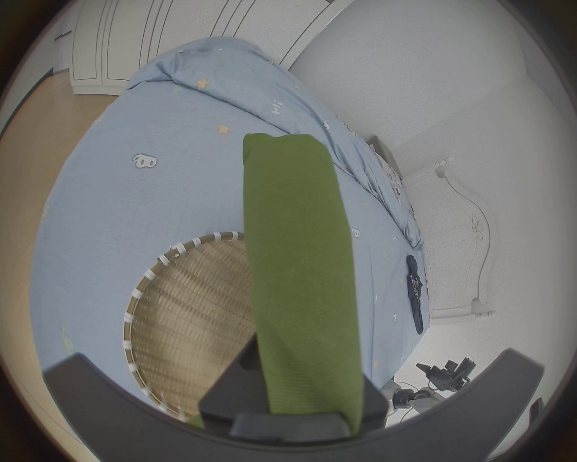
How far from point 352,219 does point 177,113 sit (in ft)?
2.02

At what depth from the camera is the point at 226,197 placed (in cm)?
29.4

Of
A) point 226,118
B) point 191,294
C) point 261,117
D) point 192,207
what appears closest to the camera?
point 191,294

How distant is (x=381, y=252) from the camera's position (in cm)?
61.0

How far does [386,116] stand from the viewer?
120.9cm

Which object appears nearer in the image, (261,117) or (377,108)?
(261,117)

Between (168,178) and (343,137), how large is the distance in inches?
24.99

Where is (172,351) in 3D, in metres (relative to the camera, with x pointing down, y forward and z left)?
(0.174, 0.156, 0.168)

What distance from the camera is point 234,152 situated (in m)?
0.33

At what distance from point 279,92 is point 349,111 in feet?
4.00

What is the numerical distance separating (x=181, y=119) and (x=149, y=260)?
32.3 centimetres

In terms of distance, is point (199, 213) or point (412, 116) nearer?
point (199, 213)

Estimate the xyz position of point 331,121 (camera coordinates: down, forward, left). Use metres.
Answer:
(-0.450, 0.549, -0.176)

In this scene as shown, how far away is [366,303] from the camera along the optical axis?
0.45 m

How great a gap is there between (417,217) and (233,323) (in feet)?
5.62

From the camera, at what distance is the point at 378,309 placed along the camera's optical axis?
1.593 feet

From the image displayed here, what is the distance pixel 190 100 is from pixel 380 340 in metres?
0.98

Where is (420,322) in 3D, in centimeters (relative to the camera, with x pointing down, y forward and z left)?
(57.9, 71.4, -84.0)

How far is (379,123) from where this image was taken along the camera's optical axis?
4.273 ft

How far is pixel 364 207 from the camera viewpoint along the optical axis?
632mm

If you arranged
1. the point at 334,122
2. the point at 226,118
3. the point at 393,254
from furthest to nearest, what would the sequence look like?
the point at 393,254, the point at 334,122, the point at 226,118

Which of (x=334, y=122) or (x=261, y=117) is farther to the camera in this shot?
(x=334, y=122)

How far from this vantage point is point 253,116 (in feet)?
1.35
